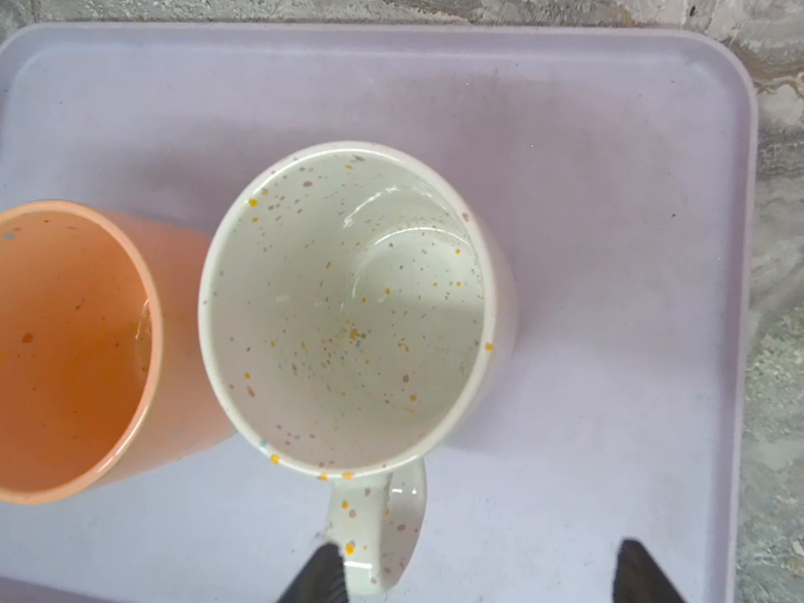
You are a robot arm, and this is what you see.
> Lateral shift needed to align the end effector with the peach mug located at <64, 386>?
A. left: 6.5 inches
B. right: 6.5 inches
A
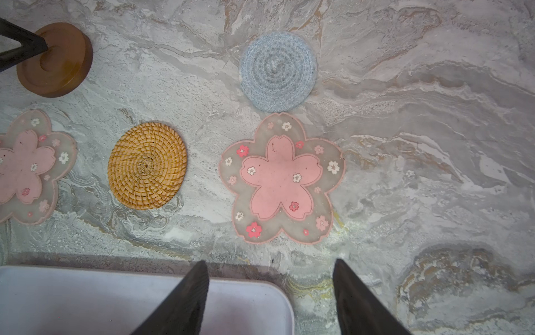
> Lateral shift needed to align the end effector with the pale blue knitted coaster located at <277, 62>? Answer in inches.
right: 0.4 inches
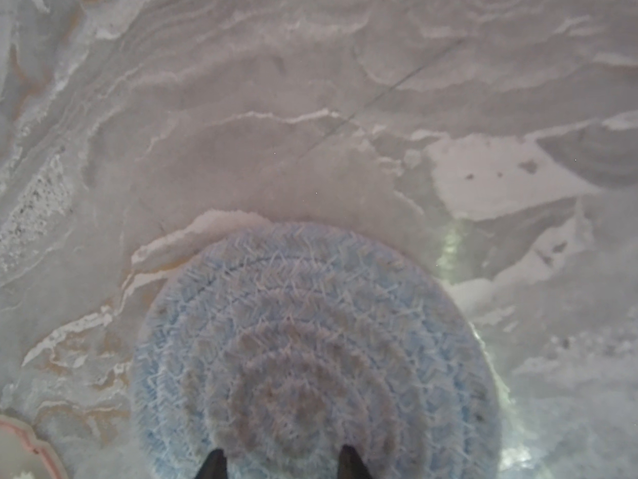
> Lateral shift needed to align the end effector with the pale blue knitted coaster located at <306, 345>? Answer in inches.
right: 0.3 inches
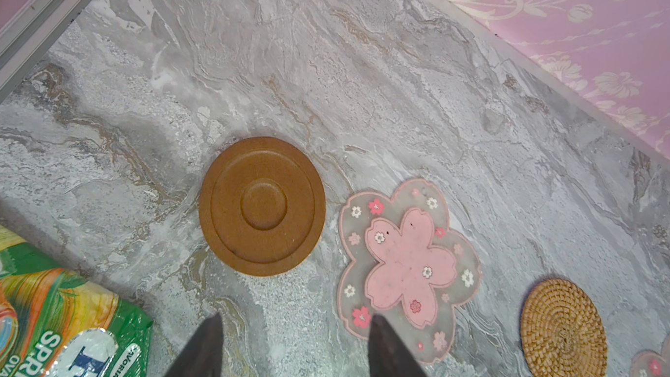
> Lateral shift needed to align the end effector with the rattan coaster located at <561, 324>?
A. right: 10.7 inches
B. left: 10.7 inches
A
